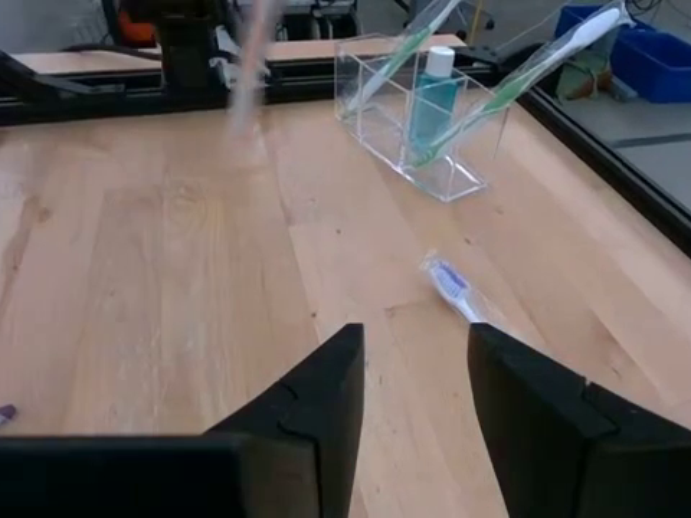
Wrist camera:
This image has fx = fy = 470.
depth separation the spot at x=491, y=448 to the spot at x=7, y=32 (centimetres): 248
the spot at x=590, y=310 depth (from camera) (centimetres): 31
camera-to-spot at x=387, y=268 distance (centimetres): 34
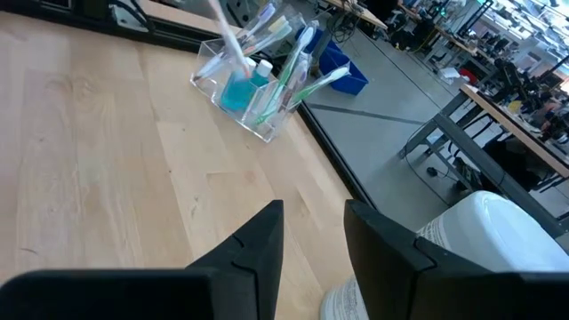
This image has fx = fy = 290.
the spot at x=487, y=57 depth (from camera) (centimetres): 454
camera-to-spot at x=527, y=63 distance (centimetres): 417
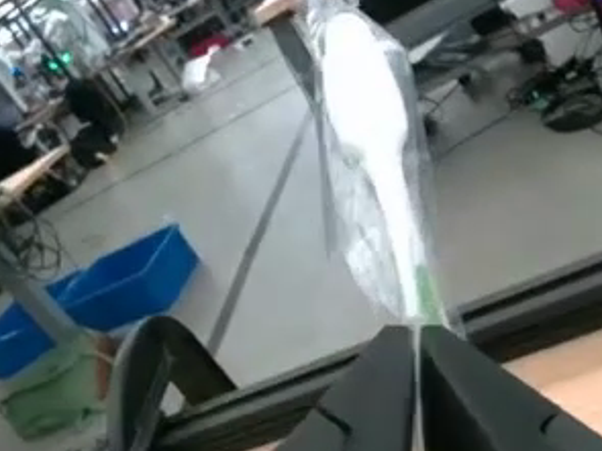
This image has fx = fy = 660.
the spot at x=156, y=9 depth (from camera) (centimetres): 528
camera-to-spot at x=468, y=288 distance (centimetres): 176
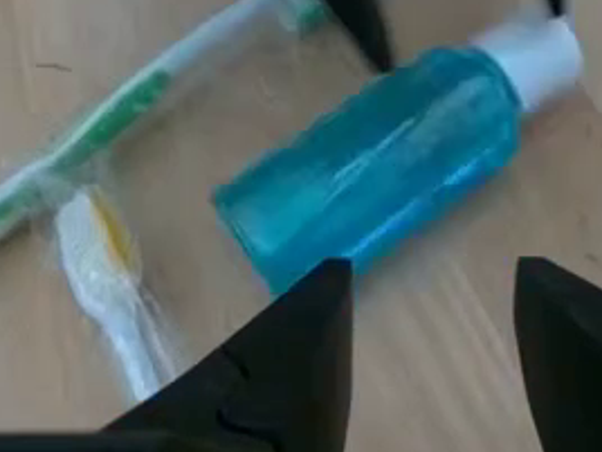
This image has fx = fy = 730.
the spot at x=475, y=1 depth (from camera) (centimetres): 20
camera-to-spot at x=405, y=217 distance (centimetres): 16
